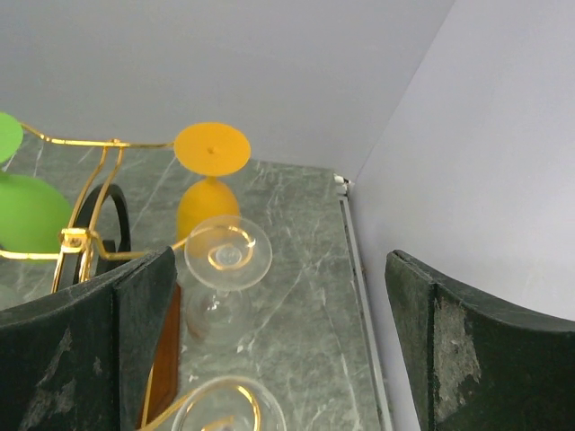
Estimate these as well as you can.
distance from camera to pixel (262, 206) ... 673 millimetres.
farthest of pixel (275, 412) and pixel (57, 408) ... Pixel (275, 412).
lens-to-pixel (446, 153) distance ... 481 millimetres.
est. distance pixel (311, 68) to pixel (262, 206) ... 258 millimetres.
